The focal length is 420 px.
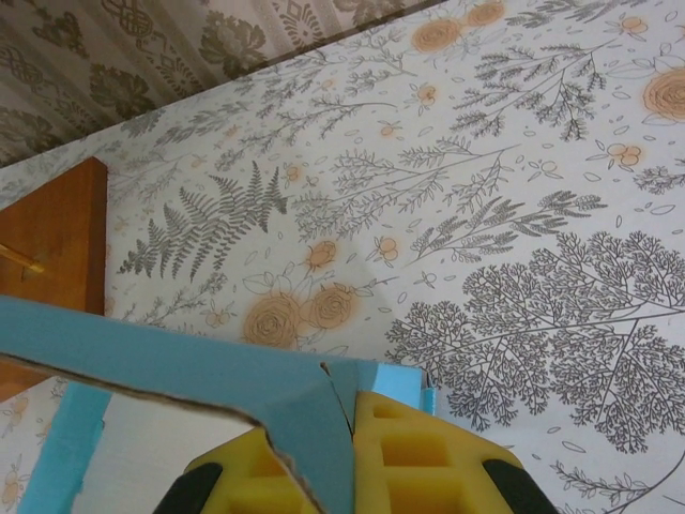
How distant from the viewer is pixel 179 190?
36.6cm

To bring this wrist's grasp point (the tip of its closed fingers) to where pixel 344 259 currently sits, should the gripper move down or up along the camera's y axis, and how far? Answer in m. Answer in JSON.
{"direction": "up", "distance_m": 0.034}

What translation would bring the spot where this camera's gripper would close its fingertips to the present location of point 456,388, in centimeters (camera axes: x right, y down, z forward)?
(5.5, 3.1, 11.7)

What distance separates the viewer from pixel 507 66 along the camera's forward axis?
29.8cm

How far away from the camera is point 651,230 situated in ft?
0.696

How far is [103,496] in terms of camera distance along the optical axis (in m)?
0.239

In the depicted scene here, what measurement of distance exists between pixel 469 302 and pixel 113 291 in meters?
0.276

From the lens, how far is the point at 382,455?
0.067 metres

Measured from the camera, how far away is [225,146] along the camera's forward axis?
0.372m

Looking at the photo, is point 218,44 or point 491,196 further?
point 218,44

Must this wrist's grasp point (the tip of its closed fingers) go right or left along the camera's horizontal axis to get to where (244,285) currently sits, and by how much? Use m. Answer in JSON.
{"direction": "left", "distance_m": 0.071}

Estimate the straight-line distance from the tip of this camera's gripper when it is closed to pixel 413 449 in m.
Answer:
0.024

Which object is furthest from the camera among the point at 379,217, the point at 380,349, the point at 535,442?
the point at 379,217

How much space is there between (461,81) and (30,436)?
1.325ft

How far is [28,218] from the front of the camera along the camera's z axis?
0.399 metres

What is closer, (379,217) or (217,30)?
(379,217)

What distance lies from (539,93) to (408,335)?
0.185 meters

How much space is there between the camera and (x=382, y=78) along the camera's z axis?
0.340 metres

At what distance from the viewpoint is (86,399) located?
24.4cm

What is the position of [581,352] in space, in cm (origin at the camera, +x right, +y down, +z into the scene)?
(11.3, 4.6, 19.8)

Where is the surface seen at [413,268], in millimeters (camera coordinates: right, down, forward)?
(41, 7, 250)

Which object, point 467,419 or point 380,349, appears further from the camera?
point 380,349

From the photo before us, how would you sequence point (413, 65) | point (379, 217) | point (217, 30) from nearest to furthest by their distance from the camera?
point (379, 217) → point (413, 65) → point (217, 30)

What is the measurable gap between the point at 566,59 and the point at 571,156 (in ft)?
0.277

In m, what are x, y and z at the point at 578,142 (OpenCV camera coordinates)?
(0.141, -0.069, 0.250)

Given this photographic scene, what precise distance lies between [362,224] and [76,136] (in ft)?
1.369

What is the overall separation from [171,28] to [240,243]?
235 millimetres
